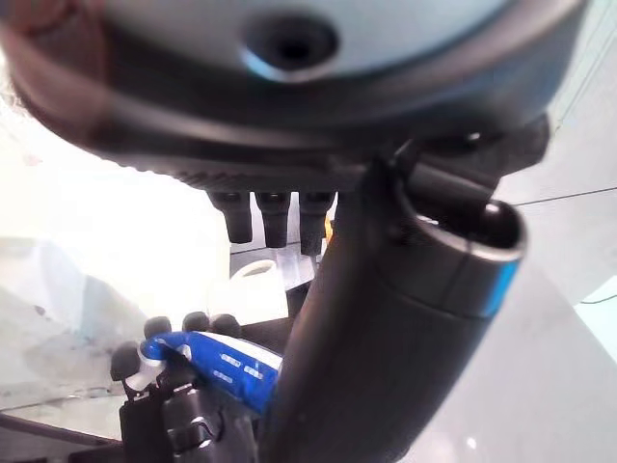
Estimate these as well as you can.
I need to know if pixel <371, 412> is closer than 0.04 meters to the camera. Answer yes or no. No.
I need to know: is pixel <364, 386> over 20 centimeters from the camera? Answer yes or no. No.
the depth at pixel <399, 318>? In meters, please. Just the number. 0.064
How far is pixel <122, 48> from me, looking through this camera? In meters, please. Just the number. 0.047
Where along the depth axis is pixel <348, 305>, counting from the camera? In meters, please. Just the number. 0.071
